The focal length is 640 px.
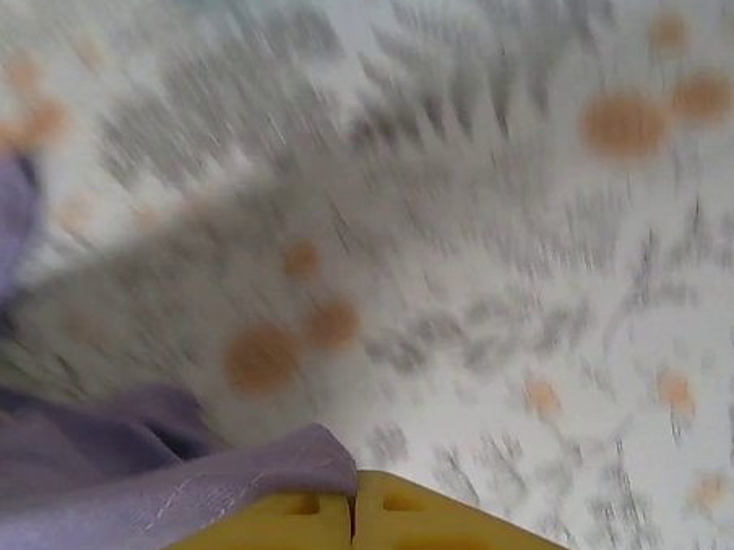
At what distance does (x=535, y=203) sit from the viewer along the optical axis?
0.316 meters

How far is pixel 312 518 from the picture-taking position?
0.076 metres

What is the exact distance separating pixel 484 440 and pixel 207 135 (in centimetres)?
21.9

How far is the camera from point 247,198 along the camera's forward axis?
0.339 m

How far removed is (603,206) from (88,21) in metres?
0.321

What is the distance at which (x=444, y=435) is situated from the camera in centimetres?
29.8

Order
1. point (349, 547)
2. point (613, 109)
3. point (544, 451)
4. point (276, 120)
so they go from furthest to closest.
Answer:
point (276, 120), point (613, 109), point (544, 451), point (349, 547)

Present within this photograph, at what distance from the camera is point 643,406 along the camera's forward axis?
0.945 ft

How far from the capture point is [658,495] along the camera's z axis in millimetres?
279

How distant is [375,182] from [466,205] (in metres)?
0.048

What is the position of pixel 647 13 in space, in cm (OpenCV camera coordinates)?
(14.6, -13.6, 33.0)

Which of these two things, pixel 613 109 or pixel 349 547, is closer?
pixel 349 547

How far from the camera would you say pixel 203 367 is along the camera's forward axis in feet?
1.055

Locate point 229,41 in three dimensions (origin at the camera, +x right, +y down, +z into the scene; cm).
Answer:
(-8.0, -13.6, 36.4)

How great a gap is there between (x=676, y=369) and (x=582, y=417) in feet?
0.156

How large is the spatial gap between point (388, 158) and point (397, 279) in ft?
0.215

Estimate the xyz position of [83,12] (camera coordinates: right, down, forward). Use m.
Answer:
(-0.177, -0.165, 0.384)

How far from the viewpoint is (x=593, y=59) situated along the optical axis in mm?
329

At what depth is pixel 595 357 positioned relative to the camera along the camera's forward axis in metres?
0.296

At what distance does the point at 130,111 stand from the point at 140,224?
0.072m

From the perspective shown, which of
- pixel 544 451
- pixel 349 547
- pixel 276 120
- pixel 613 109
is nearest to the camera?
pixel 349 547

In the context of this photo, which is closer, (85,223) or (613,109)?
(613,109)
